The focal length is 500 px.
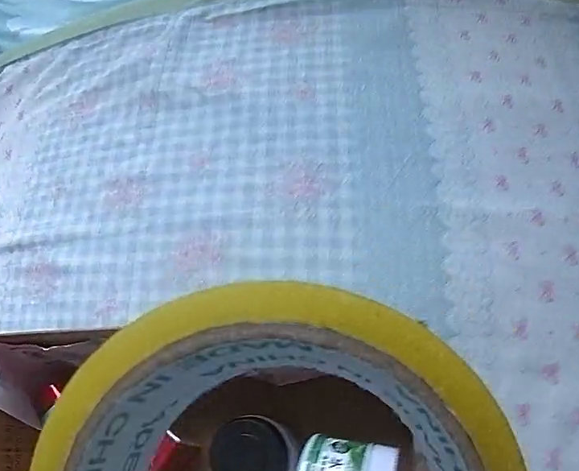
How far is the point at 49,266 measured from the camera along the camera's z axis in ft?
1.481

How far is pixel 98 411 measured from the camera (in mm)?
81

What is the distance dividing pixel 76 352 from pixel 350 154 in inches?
10.63

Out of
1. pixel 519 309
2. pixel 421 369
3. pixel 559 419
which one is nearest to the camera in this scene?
pixel 421 369

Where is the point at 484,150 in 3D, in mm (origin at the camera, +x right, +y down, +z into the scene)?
(163, -80, 397)

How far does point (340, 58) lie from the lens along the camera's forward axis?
477 mm

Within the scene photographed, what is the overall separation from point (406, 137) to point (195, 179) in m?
0.189

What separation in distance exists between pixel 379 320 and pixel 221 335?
0.027 m

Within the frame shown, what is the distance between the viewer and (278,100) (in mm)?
467

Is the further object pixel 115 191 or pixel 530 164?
pixel 115 191

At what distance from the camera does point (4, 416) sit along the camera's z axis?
31.7 centimetres

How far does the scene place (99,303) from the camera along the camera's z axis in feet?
1.368

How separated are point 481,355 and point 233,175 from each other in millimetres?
256

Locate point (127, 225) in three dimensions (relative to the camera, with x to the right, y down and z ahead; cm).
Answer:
(-14.9, -1.5, 44.5)

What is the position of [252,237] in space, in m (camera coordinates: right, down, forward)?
(-0.030, 0.001, 0.406)

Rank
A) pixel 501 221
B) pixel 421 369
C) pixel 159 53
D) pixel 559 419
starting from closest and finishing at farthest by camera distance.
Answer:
pixel 421 369, pixel 559 419, pixel 501 221, pixel 159 53

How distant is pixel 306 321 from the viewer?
0.270 feet

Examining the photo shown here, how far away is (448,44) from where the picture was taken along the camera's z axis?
0.458 metres

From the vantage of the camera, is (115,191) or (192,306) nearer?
(192,306)

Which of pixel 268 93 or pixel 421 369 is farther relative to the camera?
pixel 268 93

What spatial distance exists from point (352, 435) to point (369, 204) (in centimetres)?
18.2

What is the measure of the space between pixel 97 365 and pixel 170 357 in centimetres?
1.4

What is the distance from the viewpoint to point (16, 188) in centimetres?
51.7
